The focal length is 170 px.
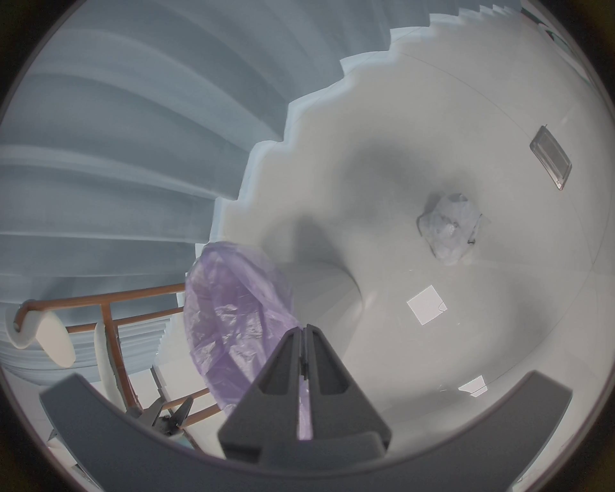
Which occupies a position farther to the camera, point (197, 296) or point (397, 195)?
point (397, 195)

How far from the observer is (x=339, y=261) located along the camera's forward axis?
0.335 meters

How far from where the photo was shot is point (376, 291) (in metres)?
0.295

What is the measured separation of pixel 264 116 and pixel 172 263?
0.567 meters

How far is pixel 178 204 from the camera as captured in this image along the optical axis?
15.96 inches

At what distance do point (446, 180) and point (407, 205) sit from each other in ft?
0.291

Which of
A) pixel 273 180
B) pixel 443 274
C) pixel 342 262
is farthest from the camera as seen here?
pixel 273 180

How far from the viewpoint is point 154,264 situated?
446mm

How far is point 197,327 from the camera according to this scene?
17.9 centimetres

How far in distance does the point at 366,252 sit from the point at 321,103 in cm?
40.1

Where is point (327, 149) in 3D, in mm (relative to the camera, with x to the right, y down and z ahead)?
(49, -225, 347)

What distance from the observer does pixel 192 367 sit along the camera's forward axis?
747 millimetres

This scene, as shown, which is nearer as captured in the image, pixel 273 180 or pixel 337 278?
pixel 337 278

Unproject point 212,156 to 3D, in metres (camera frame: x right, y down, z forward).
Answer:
(-0.233, -0.223, 0.342)

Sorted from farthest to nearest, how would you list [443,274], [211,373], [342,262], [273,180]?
[273,180] → [342,262] → [443,274] → [211,373]

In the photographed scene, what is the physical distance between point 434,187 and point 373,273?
0.645ft

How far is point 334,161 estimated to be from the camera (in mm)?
339

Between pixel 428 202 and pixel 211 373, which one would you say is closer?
pixel 211 373

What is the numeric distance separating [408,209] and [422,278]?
0.127m

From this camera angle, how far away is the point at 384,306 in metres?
0.286

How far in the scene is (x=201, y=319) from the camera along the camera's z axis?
183 millimetres

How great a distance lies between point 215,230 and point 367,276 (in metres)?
0.526

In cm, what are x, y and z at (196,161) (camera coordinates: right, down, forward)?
(-25.9, -20.1, 31.5)
